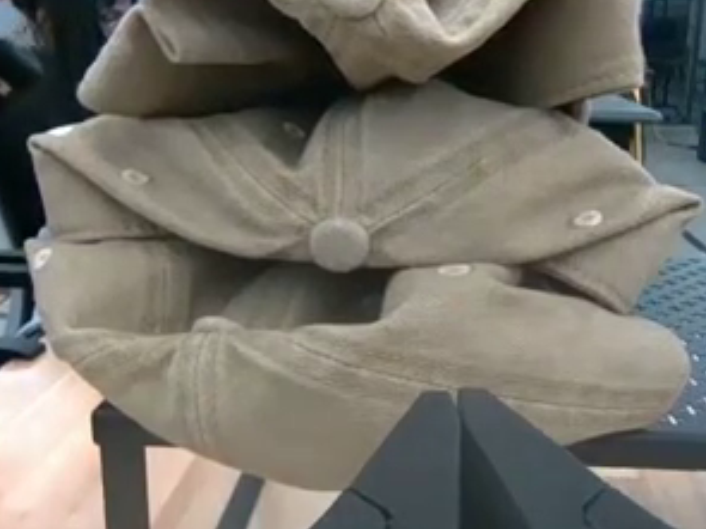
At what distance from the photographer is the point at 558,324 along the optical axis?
0.665ft

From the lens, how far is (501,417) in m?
0.093

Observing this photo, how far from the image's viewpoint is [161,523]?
16.39 inches

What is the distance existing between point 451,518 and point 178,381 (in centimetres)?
14.3

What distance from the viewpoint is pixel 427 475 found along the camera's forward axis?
0.250 feet

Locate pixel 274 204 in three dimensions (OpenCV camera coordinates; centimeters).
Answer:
(-2.1, -1.6, 21.0)

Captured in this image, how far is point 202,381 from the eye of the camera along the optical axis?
198 mm

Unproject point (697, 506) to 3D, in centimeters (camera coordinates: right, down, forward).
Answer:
(19.4, 13.6, 42.3)

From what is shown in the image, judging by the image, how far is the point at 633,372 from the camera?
0.211m

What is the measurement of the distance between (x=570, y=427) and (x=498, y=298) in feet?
0.138

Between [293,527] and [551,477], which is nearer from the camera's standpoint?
[551,477]

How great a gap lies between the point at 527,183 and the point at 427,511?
6.28 inches

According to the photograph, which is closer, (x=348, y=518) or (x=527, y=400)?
(x=348, y=518)

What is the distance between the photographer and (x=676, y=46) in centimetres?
499.3

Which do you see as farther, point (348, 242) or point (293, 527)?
point (293, 527)

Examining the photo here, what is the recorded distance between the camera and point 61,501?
440mm
